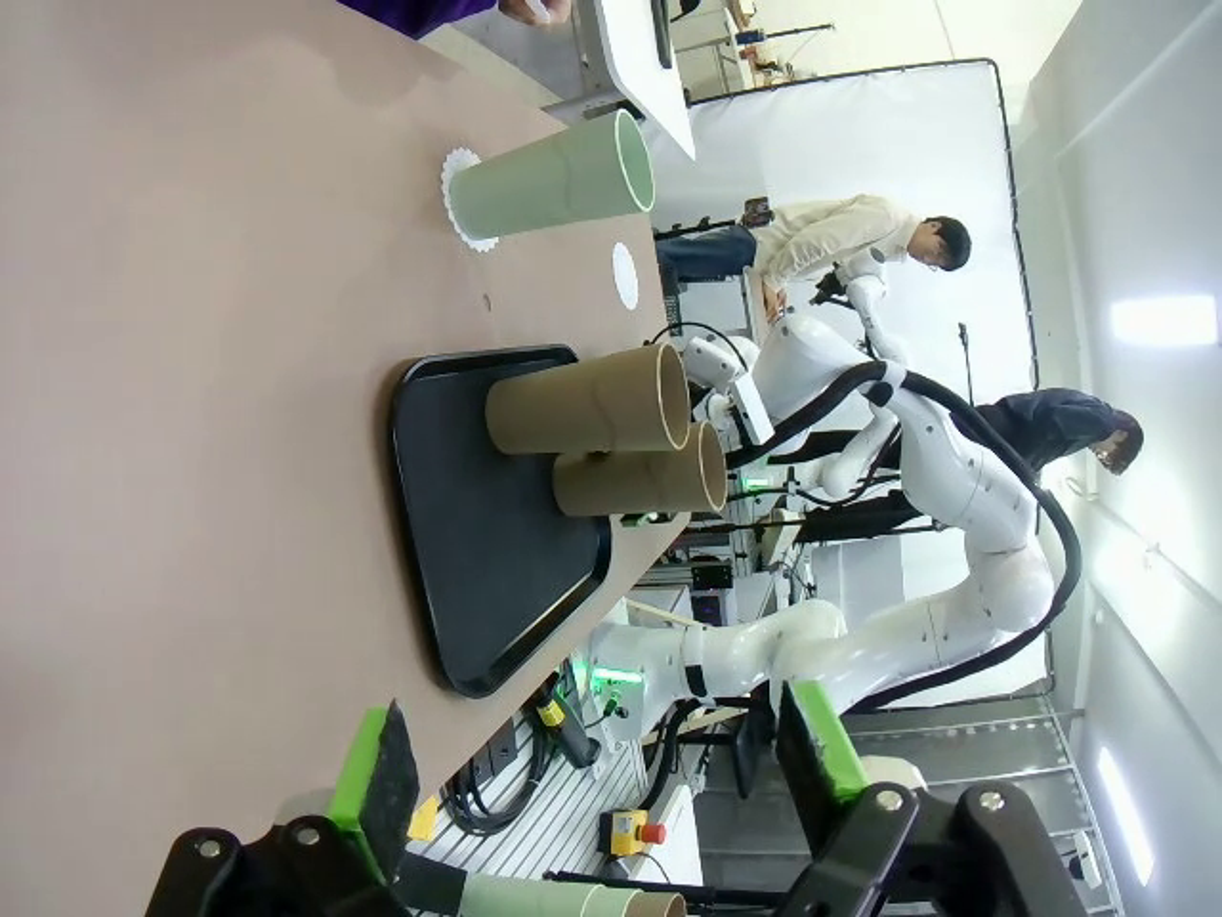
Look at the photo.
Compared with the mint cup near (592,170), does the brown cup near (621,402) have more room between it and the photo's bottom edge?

no

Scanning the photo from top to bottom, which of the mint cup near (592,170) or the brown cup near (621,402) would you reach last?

the brown cup

